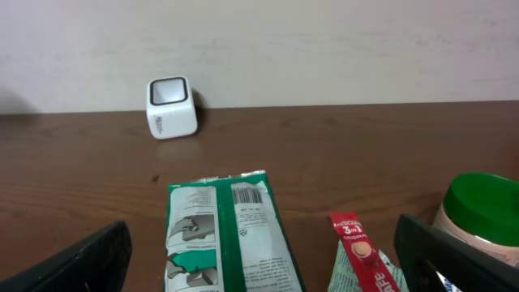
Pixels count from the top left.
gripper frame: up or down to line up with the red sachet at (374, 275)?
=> down
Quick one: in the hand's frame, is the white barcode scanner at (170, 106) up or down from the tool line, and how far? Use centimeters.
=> down 6.6 cm
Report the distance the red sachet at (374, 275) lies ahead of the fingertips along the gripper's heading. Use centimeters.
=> 8.3 cm
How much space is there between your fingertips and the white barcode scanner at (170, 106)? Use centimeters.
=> 43.6 cm
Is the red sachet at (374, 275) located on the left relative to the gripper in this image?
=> nope
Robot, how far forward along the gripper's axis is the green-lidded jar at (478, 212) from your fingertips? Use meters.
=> 0.096 m
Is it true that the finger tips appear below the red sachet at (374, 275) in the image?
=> nope
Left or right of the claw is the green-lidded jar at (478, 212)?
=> right
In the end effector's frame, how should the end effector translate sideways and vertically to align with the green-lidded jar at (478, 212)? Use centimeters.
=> right 17.6 cm, down 6.4 cm
